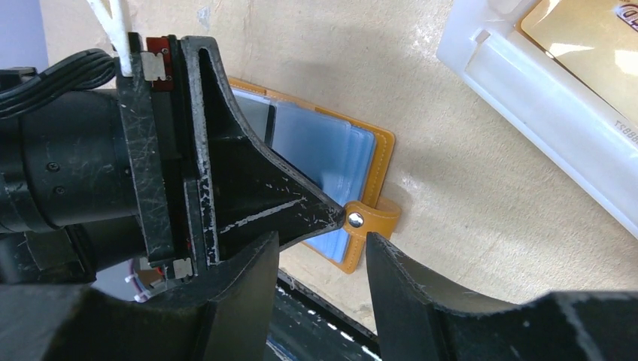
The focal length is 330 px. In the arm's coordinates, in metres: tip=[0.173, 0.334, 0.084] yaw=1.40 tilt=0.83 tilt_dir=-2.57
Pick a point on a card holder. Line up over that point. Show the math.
Card holder: at (369, 207)
Spot straight below the gripper: (373, 214)
Offset right in the picture ≈ -0.004 m
Offset up in the picture ≈ 0.003 m
Picture right, in the arm's axes = (cos(yaw), sin(yaw)) = (cos(1.40), sin(1.40)) = (0.170, 0.985)
Picture up, in the arm's axes = (-sin(yaw), cos(yaw)) = (-0.985, 0.170)
Move = offset right × picture right + offset up × picture up = -0.004 × (0.170, 0.985) + 0.003 × (-0.985, 0.170) = (-0.004, -0.003) m
New position = tip + move = (0.173, 0.334) + (-0.004, -0.003) = (0.169, 0.331) m
Distance to move = √((-0.004)² + (-0.003)²) = 0.005 m
Lined up before the move (within 0.02 m)? 0.005 < 0.02, so yes
